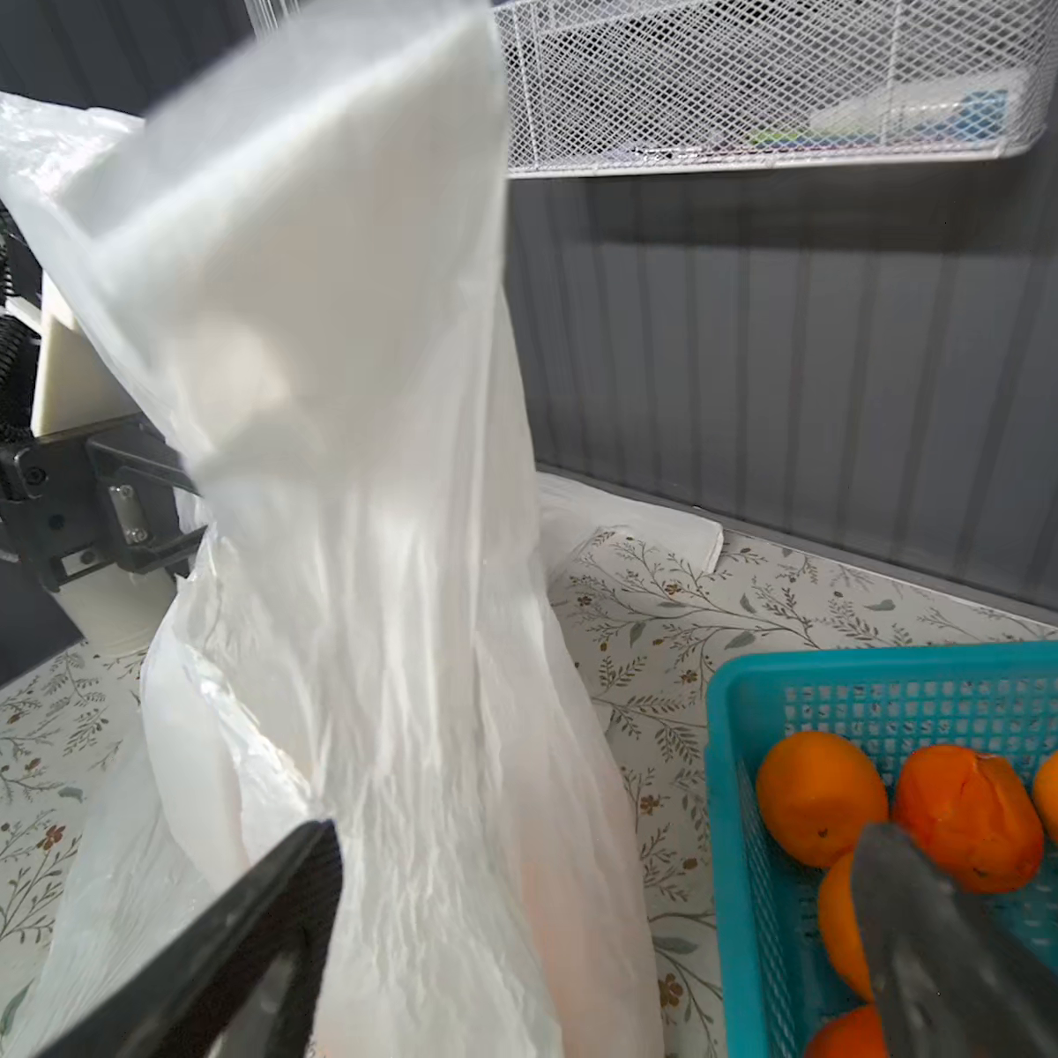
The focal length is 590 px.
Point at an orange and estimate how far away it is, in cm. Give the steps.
Position in the image: (818, 780)
Endpoints: (770, 832), (864, 754)
Apparent size = sqrt((864 - 770)**2 + (832 - 754)**2) = 122 px
Actual size ~ 7.1 cm
Distance from the camera = focal length * actual size / apparent size = 590 * 7.1 / 122 = 34.3 cm
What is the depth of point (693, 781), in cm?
43.3
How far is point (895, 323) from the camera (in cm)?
49.3
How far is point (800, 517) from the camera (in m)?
0.644
